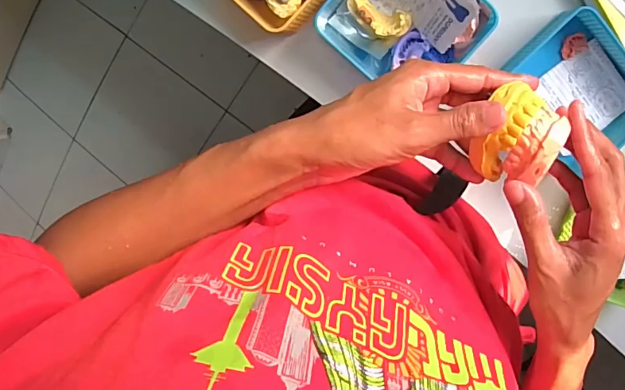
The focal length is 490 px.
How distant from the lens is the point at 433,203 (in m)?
0.374

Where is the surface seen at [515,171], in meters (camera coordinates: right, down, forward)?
(0.124, -0.014, 0.281)

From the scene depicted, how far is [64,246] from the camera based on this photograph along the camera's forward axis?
31.4 cm

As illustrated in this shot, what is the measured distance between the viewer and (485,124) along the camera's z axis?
26.9cm

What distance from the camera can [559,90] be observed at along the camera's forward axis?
45.0cm

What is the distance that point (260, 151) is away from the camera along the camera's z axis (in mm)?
292

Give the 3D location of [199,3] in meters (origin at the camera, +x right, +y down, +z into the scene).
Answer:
(-0.127, -0.220, 0.520)

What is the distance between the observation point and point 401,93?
284mm

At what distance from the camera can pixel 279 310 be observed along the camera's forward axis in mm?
231

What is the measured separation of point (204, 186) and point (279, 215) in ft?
0.174

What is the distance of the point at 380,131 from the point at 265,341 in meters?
0.134

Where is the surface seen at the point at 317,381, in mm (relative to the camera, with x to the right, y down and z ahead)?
(3, 81, 203)

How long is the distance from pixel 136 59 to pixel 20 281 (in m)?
1.275

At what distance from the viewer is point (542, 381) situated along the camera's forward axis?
0.306m

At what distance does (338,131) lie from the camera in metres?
0.280
